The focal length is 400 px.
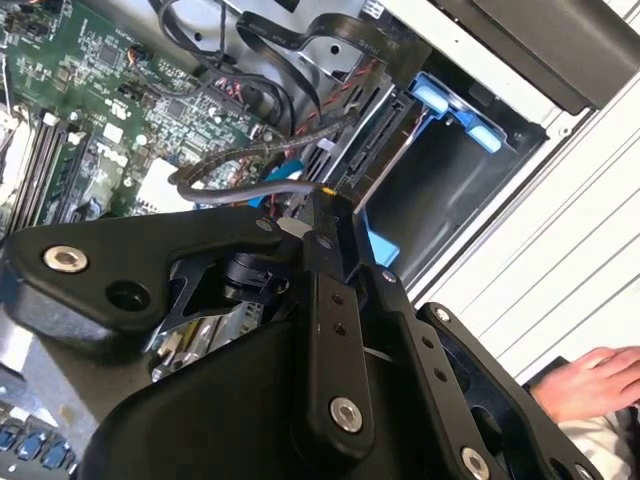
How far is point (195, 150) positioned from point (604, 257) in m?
0.395

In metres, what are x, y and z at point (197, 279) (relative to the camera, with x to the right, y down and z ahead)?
(-0.031, 0.010, 0.100)

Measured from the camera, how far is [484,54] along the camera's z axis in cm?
15.3

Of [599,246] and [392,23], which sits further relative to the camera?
[599,246]

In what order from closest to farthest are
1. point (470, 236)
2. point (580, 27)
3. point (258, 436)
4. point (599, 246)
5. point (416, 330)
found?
point (258, 436)
point (416, 330)
point (580, 27)
point (470, 236)
point (599, 246)

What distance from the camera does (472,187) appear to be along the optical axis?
21.4cm

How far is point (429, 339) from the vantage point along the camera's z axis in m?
0.098

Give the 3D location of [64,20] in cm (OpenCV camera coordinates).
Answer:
(-18.7, -16.0, 28.8)

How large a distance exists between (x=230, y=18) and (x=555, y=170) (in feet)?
0.975

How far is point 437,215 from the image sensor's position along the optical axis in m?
0.232

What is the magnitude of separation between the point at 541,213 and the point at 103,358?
0.384 meters

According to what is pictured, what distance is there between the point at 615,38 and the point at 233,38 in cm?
24.3

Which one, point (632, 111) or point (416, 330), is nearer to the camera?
point (416, 330)

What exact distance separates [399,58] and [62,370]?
0.118 meters

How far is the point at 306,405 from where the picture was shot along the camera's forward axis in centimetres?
6.7

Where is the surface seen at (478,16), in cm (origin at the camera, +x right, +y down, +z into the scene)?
(6.0, -8.3, 14.7)

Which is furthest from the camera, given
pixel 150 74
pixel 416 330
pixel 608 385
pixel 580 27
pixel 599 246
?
pixel 608 385

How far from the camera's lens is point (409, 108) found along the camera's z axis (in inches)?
7.15

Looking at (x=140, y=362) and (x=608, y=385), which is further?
(x=608, y=385)

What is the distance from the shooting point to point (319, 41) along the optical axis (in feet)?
0.712

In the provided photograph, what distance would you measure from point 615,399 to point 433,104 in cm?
61.5

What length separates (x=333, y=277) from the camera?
10.7cm

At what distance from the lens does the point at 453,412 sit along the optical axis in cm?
7.7
